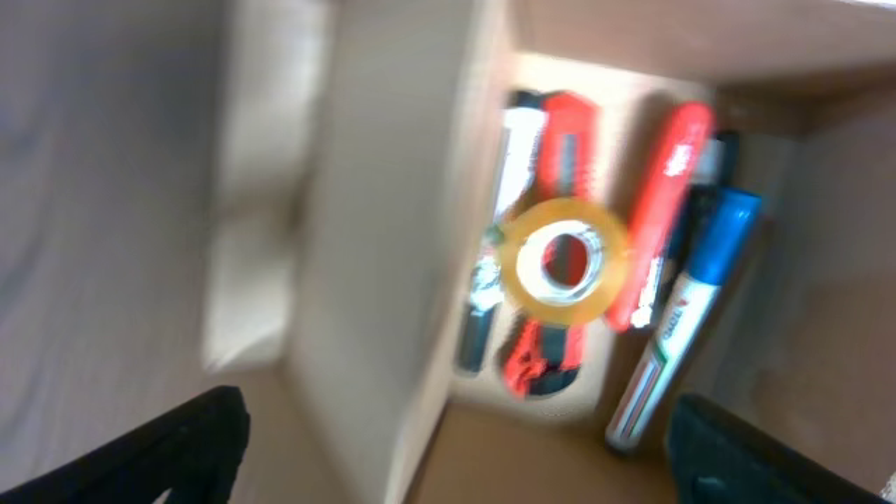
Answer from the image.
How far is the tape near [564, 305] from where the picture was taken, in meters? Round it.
I'd say 0.20 m.
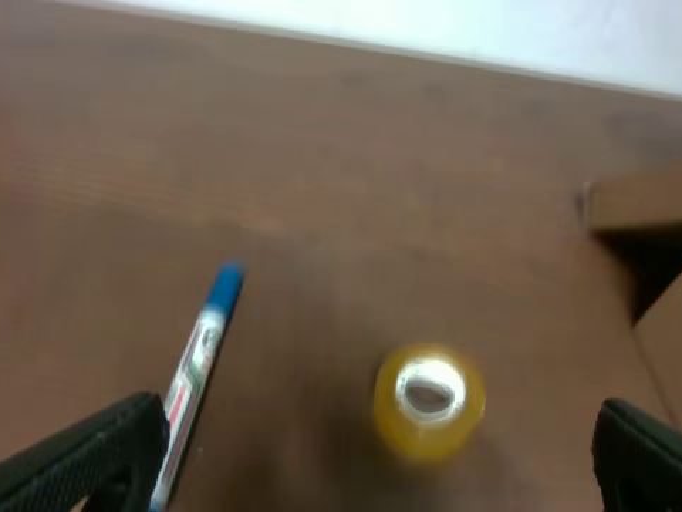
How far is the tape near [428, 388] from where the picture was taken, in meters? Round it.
I'd say 0.26 m.
